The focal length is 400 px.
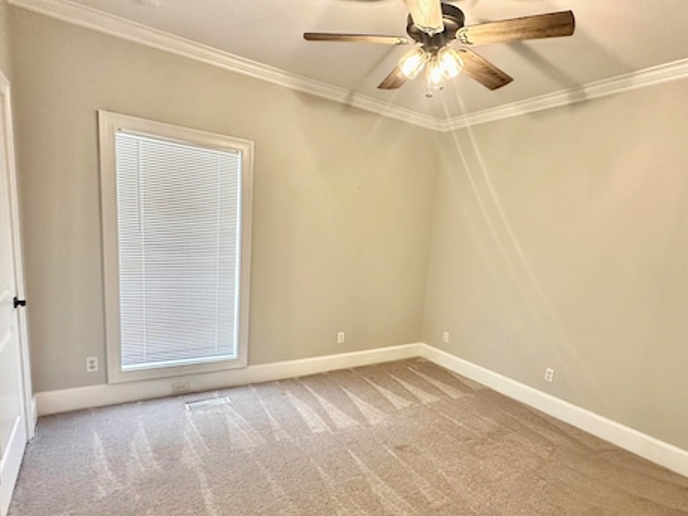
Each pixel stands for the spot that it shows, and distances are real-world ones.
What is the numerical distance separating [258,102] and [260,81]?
167 mm

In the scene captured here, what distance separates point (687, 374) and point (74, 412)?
4.30 meters

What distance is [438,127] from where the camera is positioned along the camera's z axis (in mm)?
4421

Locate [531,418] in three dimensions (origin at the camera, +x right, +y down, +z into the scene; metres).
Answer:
(1.60, 1.36, 3.09)

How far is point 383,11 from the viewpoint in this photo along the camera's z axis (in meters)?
2.41

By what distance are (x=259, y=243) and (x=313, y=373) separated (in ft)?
4.57

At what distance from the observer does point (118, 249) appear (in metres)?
3.05

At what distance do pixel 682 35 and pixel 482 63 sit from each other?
1.23 m

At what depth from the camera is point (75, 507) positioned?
2023mm

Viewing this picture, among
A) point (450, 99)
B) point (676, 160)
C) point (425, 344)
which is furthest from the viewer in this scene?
point (425, 344)

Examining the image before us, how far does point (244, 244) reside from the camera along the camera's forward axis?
3.49 meters

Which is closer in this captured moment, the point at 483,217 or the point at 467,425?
the point at 467,425

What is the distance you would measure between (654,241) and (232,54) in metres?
3.38

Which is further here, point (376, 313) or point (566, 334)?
point (376, 313)

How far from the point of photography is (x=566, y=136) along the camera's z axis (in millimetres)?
3234

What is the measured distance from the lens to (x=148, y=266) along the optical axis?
10.4 ft

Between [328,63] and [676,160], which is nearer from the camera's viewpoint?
[676,160]

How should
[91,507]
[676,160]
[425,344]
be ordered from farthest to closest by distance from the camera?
[425,344]
[676,160]
[91,507]

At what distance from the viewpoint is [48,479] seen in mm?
2240

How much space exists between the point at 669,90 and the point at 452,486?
2.99m

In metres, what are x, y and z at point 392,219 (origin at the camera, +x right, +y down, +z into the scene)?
(0.54, -0.39, 4.25)

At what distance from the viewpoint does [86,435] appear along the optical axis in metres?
2.68

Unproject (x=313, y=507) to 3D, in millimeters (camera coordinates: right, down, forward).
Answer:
(-158, 1349, 2031)
